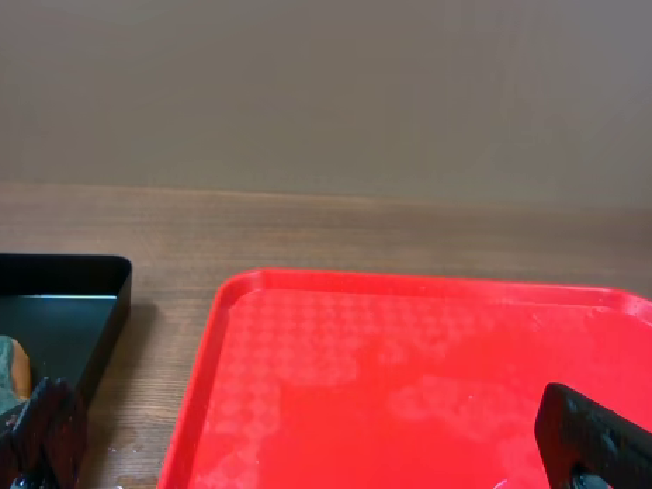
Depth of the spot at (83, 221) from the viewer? about 0.509 m
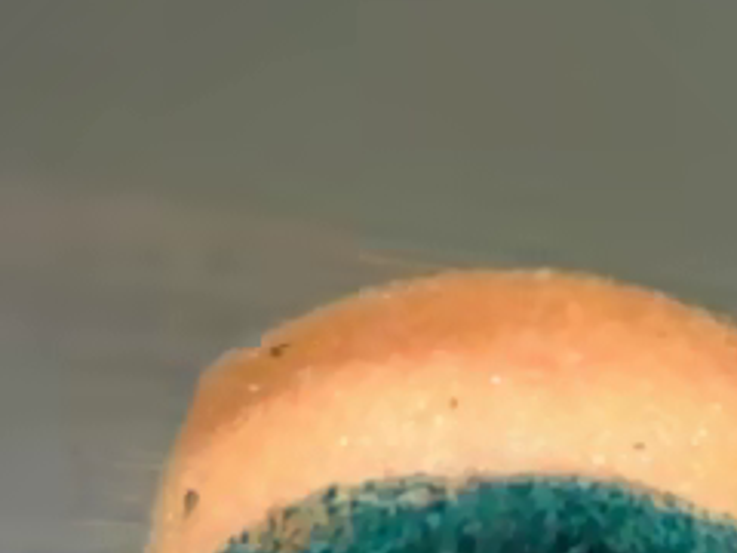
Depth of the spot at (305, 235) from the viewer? about 0.530 m
